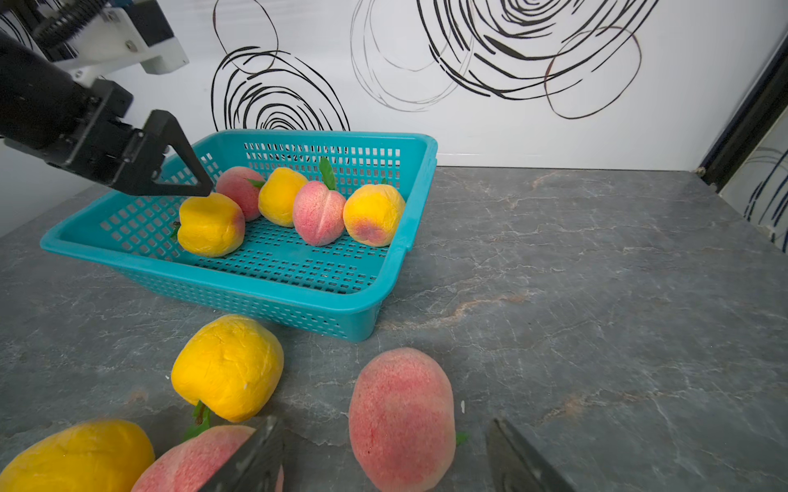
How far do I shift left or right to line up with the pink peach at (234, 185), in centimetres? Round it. 22 cm left
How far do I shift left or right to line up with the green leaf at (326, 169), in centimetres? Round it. 8 cm left
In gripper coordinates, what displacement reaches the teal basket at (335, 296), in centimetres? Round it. 4 cm left, 2 cm down, 9 cm forward
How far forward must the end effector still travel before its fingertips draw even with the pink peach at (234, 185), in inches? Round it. about 12 in
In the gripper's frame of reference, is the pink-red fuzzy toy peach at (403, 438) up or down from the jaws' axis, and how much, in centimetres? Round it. 8 cm down
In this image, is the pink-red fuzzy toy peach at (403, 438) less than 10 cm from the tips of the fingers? yes
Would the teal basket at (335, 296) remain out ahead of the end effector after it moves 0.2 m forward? no
